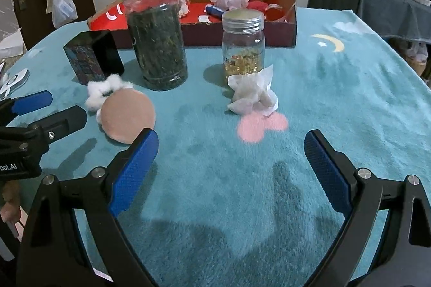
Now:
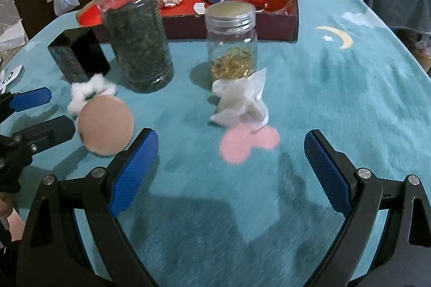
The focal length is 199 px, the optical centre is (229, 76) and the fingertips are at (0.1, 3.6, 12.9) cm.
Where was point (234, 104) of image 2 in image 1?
[248, 94]
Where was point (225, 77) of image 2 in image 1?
[238, 73]
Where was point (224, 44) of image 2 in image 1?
[234, 47]
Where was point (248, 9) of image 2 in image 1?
[258, 14]
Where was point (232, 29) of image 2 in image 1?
[245, 29]
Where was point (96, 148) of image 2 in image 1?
[118, 136]
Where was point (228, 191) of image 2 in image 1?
[249, 165]
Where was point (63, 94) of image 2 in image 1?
[76, 94]
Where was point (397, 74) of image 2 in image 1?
[385, 71]
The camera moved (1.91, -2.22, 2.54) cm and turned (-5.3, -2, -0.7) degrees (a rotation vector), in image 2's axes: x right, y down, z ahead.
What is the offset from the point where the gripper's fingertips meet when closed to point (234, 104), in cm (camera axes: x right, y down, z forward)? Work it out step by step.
In image 1: (248, 94)
Lens distortion: small
Corrected for the turn = (248, 94) rotated by (5.3, 2, 0.7) degrees = (255, 76)
Parallax in y = 76 − 104 = -28 px
Pixels from centre = 76 − 76 = 0 px
Depth = (focal length × move down − pixels from centre × move ahead) ÷ parallax = (199 × (-2.22) − 0 × 2.54) ÷ (-28) = (-441.78 − 0) ÷ (-28) = -441.78 ÷ (-28) = 15.8 cm
Right of the camera = (x − centre x) × depth ÷ focal length = (234 − 229) × 15.8 ÷ 199 = 0.4 cm
Down from the camera = (y − centre y) × depth ÷ focal length = (104 − 76) × 15.8 ÷ 199 = 2.2 cm
From the fingertips = (right, down, depth) − fingertips = (0.4, 2.2, 15.8) − (0.1, 3.6, 12.9) = (0.3, -1.4, 2.9) cm
Would closing now pinch that exact spot? no
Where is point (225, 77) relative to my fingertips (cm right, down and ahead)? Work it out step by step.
In image 1: (238, 73)
Lens distortion: small
Corrected for the turn = (238, 73) rotated by (5.3, 2, 0.7) degrees = (245, 55)
Parallax in y = 55 − 77 = -22 px
Pixels from centre = 55 − 76 = -21 px
Depth = (focal length × move down − pixels from centre × move ahead) ÷ parallax = (199 × (-2.22) − (-21) × 2.54) ÷ (-22) = (-441.78 − (-53.34)) ÷ (-22) = -388.44 ÷ (-22) = 17.7 cm
Right of the camera = (x − centre x) × depth ÷ focal length = (225 − 229) × 17.7 ÷ 199 = -0.4 cm
Down from the camera = (y − centre y) × depth ÷ focal length = (77 − 76) × 17.7 ÷ 199 = 0.1 cm
From the fingertips = (right, down, depth) − fingertips = (-0.4, 0.1, 17.7) − (0.1, 3.6, 12.9) = (-0.5, -3.5, 4.8) cm
Would closing now pinch that exact spot? no
